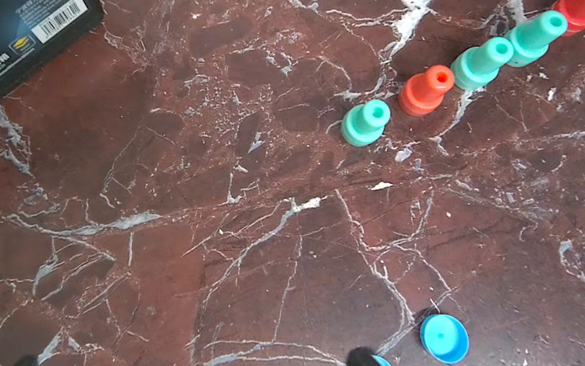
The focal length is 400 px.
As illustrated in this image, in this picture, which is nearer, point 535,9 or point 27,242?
point 27,242

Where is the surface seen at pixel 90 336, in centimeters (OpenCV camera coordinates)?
(-13.9, 10.0, 26.1)

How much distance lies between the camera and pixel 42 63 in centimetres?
27.2

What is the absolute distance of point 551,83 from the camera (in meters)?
0.349

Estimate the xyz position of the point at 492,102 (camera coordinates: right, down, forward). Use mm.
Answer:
(141, -58, 339)

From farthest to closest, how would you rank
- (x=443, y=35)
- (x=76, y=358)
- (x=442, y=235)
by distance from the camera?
1. (x=443, y=35)
2. (x=442, y=235)
3. (x=76, y=358)

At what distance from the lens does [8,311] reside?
0.252 m

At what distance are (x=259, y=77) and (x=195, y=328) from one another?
0.178 metres

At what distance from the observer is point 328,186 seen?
0.307 meters

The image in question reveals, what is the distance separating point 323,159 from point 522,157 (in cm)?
13.9

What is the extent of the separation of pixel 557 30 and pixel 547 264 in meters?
0.146

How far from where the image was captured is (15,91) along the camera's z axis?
27.5 centimetres

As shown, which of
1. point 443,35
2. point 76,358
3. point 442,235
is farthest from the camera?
point 443,35

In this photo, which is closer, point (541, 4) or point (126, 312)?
point (126, 312)

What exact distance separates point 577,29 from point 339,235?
0.753 ft

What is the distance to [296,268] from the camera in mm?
293

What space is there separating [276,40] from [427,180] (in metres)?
0.147

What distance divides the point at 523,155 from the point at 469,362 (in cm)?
14.0

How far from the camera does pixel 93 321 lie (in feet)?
0.861

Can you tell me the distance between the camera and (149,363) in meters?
0.266

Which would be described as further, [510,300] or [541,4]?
[541,4]

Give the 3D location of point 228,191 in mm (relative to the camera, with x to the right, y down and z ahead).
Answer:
(-48, 6, 293)

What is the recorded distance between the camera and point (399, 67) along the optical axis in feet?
1.088
